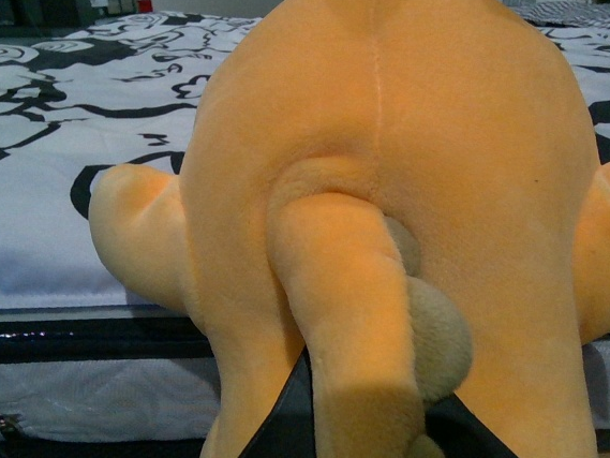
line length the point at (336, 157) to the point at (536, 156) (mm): 47
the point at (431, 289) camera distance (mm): 67
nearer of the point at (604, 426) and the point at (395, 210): point at (395, 210)
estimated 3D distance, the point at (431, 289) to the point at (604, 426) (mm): 190
